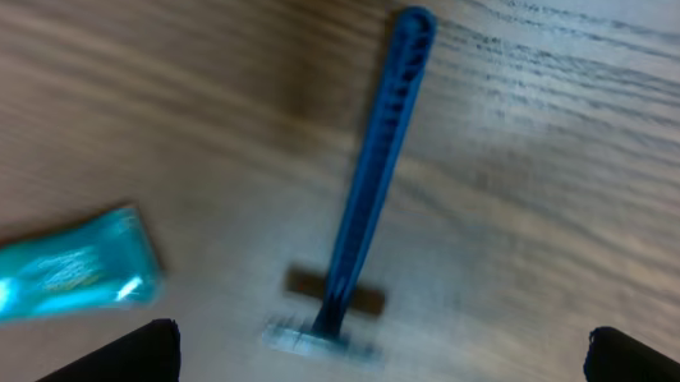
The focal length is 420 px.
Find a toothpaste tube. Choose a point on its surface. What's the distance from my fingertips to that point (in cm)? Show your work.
Where the fingertips would meet: pixel (381, 341), depth ≈ 9.5 cm
Toothpaste tube: pixel (82, 268), depth ≈ 14.1 cm
Ahead = object depth - fingertip depth = 14.1 - 9.5 = 4.6 cm
Right of the fingertips ≈ -10.3 cm
Down from the fingertips ≈ -0.8 cm
Distance = √(ahead² + right² + down²) = √(4.6² + (-10.3)² + (-0.8)²) = 11.3 cm
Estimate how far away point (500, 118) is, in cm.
12.4
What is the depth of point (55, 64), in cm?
12.6
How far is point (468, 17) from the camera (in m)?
0.115
